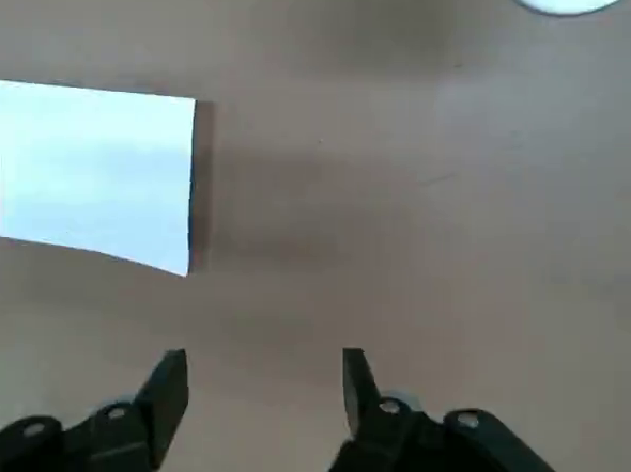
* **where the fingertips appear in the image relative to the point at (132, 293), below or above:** below
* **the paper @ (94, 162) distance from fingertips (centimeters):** 45
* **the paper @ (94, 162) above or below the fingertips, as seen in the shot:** above
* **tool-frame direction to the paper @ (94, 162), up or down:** up
